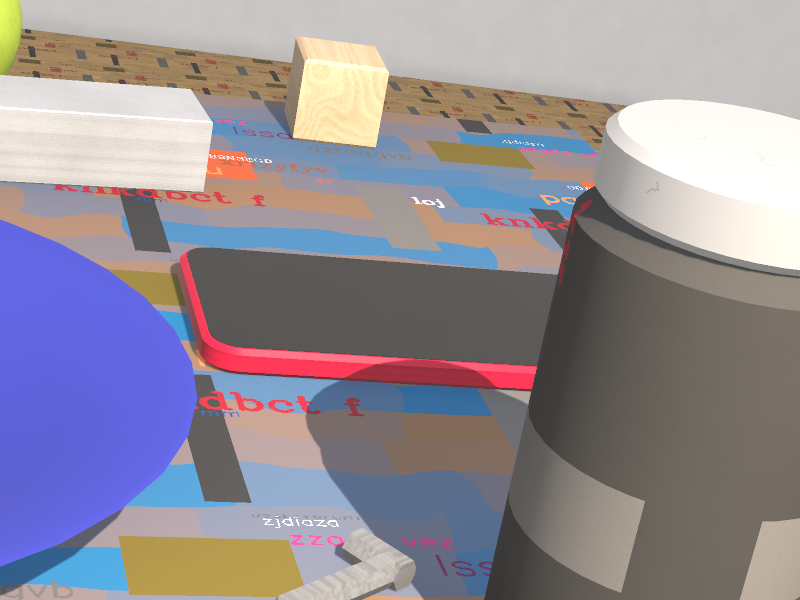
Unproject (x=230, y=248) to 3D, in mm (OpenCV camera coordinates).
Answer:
(-56, -17, 592)

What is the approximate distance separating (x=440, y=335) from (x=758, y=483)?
0.20 m

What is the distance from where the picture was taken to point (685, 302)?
33.4 centimetres

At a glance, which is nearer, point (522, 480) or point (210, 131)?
point (522, 480)

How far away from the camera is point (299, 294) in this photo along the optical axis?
21.48 inches

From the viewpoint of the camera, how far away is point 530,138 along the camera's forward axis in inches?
30.19

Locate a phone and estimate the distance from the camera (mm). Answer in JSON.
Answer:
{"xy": [365, 318], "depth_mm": 538}

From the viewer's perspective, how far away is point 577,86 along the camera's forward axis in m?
4.29

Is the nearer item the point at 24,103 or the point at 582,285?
the point at 582,285

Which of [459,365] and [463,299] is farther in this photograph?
[463,299]

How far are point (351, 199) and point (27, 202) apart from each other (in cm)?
12.1

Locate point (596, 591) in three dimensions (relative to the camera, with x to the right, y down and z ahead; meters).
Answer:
(0.039, 0.058, 0.360)

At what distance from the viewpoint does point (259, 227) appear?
2.015 ft

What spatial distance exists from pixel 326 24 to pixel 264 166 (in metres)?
3.51

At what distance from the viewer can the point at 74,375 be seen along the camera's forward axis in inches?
18.12

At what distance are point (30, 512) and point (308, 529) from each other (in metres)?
0.07

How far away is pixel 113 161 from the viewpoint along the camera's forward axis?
2.033ft

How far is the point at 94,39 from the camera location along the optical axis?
13.288 feet
